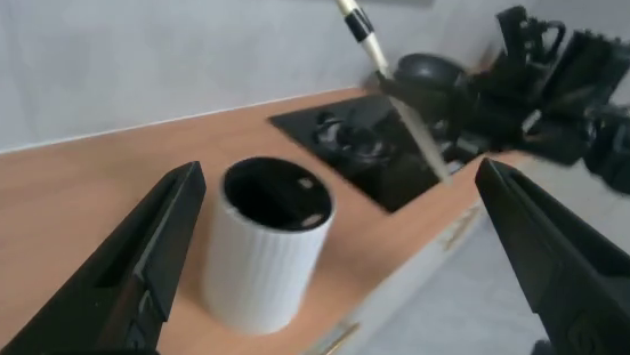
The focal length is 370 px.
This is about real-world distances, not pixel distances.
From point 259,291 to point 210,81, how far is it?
61.1 cm

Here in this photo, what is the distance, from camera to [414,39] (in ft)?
4.36

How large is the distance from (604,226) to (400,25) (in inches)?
58.02

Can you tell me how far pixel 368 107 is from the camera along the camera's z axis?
3.853ft

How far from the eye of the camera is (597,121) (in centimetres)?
35.7

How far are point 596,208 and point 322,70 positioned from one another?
5.213 feet

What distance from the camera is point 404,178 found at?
915 millimetres

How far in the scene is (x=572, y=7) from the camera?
1828 mm

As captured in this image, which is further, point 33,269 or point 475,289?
point 475,289

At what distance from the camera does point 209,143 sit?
2.714ft

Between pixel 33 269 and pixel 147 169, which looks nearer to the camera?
pixel 33 269

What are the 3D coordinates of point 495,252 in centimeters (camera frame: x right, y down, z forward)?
(100.9, 42.1, 206.0)

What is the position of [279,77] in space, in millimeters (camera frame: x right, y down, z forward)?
(-100, -276, 1035)

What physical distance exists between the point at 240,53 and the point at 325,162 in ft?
1.10

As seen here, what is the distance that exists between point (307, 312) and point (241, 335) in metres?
0.11

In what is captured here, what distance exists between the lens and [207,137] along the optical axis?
845 mm

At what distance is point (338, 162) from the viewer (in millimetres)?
891

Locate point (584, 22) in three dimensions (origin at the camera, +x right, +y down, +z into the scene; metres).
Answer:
(1.307, -0.752, 1.806)

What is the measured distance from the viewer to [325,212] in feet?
1.43

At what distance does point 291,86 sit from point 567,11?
1611 millimetres

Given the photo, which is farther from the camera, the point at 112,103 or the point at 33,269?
the point at 112,103

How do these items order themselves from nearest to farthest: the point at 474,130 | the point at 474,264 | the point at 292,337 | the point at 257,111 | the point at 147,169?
the point at 474,130, the point at 292,337, the point at 147,169, the point at 257,111, the point at 474,264

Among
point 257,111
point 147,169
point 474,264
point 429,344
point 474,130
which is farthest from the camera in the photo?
point 474,264
